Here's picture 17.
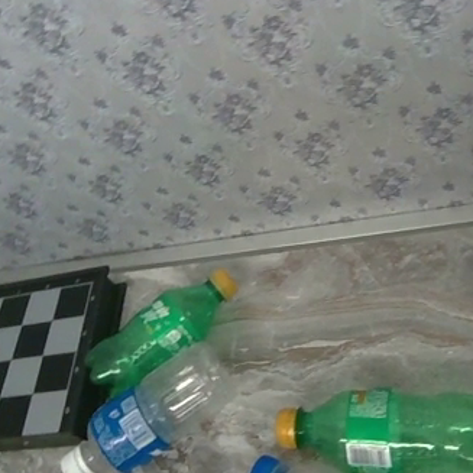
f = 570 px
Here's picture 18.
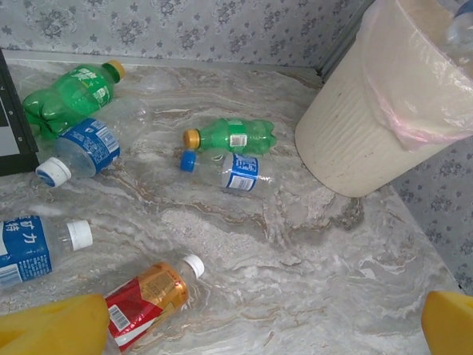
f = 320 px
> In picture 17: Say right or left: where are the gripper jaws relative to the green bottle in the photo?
left
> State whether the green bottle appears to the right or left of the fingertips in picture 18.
left
